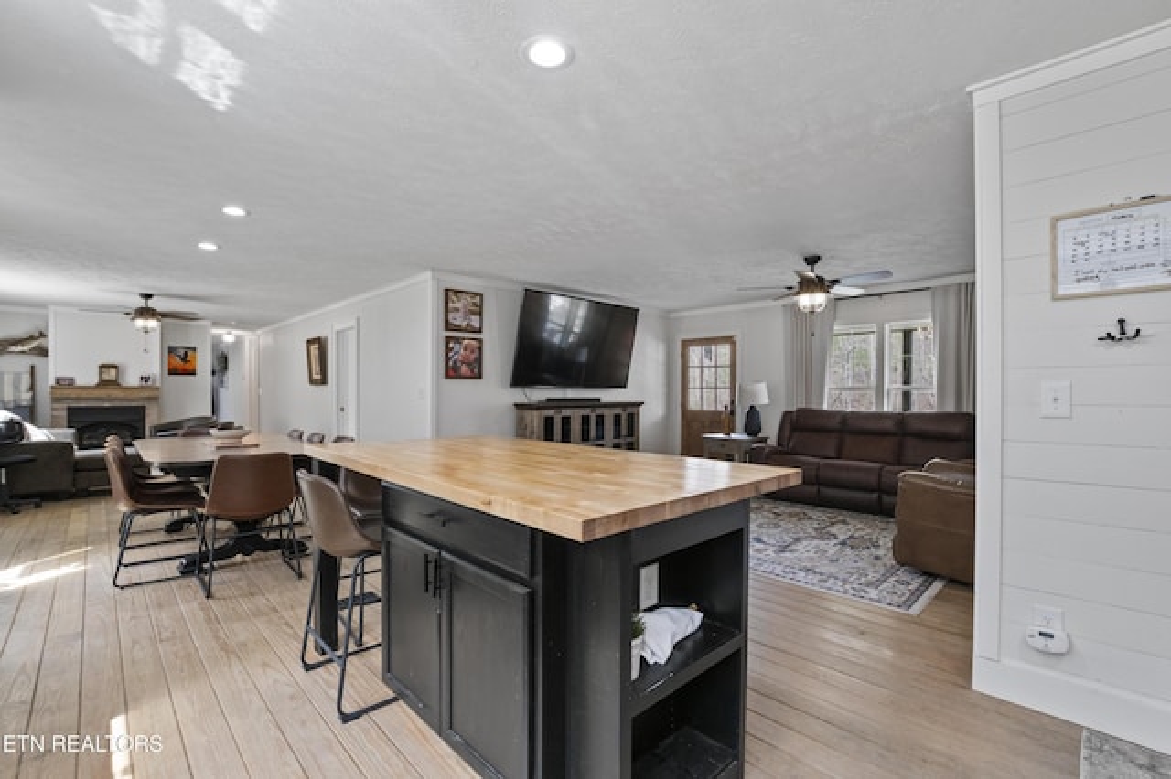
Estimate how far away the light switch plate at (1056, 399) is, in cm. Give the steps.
Edge pixels: (1056, 380), (1056, 418)
Actual size ≈ 14.1 cm
Apparent size = 418 - 380 = 38 px
Focal length ≈ 530 px
Depth = focal length * actual size / apparent size = 530 * 14.1 / 38 = 196.7 cm
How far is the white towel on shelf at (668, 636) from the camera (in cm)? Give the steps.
Edge pixels: (639, 616), (702, 616)
Actual size ≈ 18.6 cm
Apparent size = 702 - 639 = 63 px
Depth = focal length * actual size / apparent size = 530 * 18.6 / 63 = 156.5 cm
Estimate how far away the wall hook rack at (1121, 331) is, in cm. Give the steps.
Edge pixels: (1097, 337), (1141, 334)
Actual size ≈ 15.2 cm
Apparent size = sqrt((1141 - 1097)^2 + (337 - 334)^2) = 44 px
Depth = focal length * actual size / apparent size = 530 * 15.2 / 44 = 183.1 cm
